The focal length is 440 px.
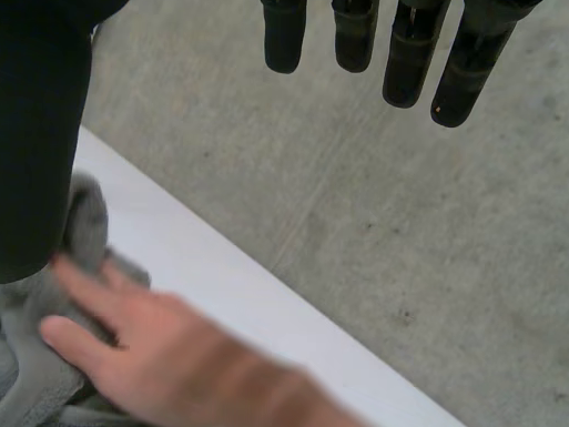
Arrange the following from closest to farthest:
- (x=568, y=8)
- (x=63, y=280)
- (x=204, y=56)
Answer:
(x=63, y=280) → (x=568, y=8) → (x=204, y=56)

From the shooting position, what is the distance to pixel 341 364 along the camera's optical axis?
572 millimetres

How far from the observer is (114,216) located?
607mm

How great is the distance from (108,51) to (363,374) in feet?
2.51

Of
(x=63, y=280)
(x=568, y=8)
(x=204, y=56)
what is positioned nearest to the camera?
(x=63, y=280)

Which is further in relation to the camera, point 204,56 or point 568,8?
point 204,56

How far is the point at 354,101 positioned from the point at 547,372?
1.434ft

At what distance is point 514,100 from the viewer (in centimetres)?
55.8

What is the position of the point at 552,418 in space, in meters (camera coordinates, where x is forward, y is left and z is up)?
(0.543, -0.332, -0.254)

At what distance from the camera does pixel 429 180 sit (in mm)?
604

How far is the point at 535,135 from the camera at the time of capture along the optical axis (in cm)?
54.9

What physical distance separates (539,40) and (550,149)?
13.4cm

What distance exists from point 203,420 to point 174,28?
2.391 ft

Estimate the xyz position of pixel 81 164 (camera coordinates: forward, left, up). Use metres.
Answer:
(0.713, 0.337, 0.081)

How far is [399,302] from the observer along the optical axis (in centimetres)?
62.2

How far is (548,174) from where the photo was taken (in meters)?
0.54

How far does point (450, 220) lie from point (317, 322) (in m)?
0.23

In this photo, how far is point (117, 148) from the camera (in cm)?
85.9

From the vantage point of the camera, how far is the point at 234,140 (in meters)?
0.74

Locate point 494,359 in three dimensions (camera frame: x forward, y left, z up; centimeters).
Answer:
(57.1, -27.2, -19.1)

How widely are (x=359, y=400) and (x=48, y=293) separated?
1.241ft

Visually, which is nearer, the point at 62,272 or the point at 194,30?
the point at 62,272
